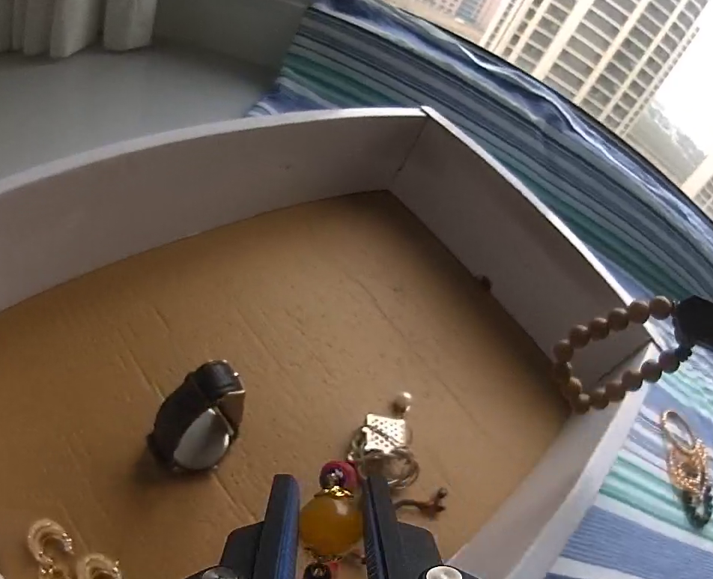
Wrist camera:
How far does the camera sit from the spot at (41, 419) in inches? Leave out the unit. 8.2
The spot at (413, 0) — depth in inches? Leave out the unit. 25.0
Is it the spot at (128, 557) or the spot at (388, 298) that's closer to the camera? spot at (128, 557)
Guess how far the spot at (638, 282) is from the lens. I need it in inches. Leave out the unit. 25.0
